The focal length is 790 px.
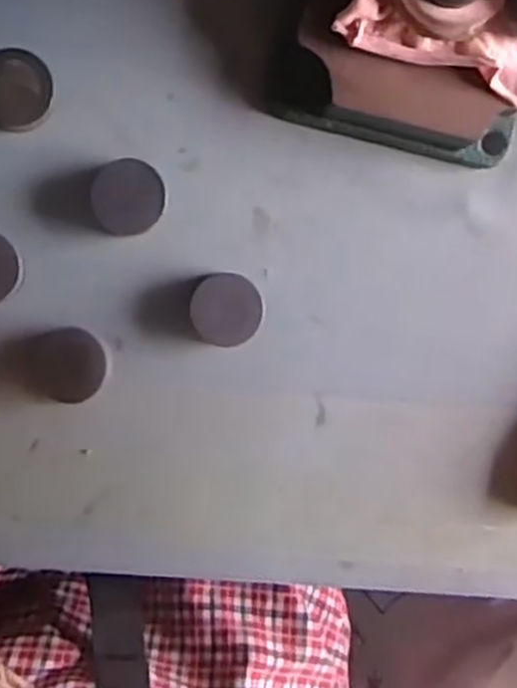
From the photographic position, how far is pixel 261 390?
1.211 ft

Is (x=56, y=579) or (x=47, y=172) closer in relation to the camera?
(x=47, y=172)

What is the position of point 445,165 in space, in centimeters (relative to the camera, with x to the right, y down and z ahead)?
(8.8, -8.5, 37.4)

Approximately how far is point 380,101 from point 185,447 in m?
0.177

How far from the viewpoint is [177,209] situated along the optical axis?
35.5 cm

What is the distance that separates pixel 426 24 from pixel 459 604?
1.960 feet

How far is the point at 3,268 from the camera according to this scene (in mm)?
329

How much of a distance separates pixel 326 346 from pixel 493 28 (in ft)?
0.514

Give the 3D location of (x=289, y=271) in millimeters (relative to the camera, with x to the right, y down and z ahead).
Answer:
(14, -34, 369)

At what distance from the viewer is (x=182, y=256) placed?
35.8cm

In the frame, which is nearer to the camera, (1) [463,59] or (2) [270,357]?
(1) [463,59]

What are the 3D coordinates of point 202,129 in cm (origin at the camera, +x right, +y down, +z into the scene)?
(-2.5, -9.6, 35.0)

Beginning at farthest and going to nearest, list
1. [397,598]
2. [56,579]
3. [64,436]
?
[397,598] > [56,579] > [64,436]

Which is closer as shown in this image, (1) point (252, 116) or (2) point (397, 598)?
(1) point (252, 116)

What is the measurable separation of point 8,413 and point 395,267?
0.630 feet

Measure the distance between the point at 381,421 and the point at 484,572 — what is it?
91 millimetres

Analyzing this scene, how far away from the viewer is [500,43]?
33.9cm

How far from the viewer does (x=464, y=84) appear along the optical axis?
33.9cm

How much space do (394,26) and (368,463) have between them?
197 millimetres

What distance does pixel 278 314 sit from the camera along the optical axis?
36.9 centimetres

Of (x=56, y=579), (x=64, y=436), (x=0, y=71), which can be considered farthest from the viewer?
(x=56, y=579)

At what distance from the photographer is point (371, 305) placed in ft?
1.241

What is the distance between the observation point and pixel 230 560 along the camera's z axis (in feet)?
1.216
